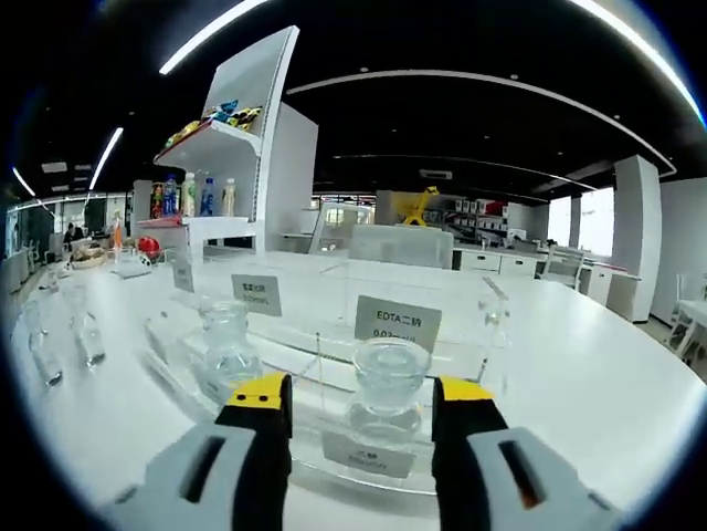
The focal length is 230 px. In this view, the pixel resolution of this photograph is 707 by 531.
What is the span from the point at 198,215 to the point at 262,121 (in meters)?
0.577

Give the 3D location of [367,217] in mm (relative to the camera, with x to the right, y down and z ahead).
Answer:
(32, -349, 1630)

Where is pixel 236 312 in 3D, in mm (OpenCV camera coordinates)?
(-89, 32, 145)

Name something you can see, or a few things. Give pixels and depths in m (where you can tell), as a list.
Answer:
- transparent rack [333, 431]
- clear glass reagent bottle [389, 373]
- white tag reading EDTA [398, 321]: 0.131 m

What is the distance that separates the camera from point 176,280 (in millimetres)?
202

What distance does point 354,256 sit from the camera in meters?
1.065

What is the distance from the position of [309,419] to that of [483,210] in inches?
226.02

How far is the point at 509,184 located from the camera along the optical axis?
14.804ft

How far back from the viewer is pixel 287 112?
259.8 centimetres

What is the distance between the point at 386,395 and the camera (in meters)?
0.104

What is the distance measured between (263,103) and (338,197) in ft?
15.750

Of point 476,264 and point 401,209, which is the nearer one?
point 476,264

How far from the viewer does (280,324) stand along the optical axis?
153mm

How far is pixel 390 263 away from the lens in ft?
3.173

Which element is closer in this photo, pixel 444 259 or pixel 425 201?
pixel 444 259

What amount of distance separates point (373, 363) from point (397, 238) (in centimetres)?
93.3

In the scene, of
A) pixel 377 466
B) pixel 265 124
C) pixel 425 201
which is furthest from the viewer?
pixel 425 201

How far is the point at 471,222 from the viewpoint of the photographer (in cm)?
503.6
